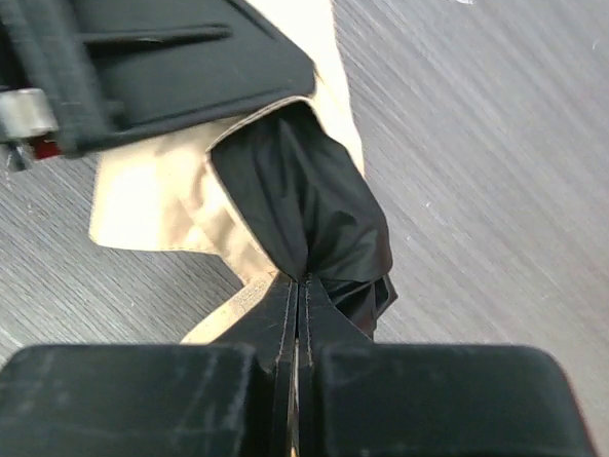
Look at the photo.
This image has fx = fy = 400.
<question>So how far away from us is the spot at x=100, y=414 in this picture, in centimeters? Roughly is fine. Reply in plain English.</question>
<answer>The z-distance from the camera to the spot at x=100, y=414 is 3 centimeters.</answer>
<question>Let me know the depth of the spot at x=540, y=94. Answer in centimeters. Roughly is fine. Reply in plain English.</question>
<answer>The spot at x=540, y=94 has a depth from the camera of 28 centimeters.</answer>
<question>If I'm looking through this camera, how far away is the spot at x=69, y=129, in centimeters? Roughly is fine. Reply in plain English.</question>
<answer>The camera is separated from the spot at x=69, y=129 by 8 centimeters.</answer>
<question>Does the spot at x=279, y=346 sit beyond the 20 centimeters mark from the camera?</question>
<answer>no</answer>
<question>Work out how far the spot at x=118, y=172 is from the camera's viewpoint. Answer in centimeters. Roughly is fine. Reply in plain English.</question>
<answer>The spot at x=118, y=172 is at a depth of 14 centimeters.</answer>
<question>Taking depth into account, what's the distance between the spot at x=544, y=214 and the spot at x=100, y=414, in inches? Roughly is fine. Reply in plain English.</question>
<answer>The real-world distance between the spot at x=544, y=214 and the spot at x=100, y=414 is approximately 12 inches.</answer>
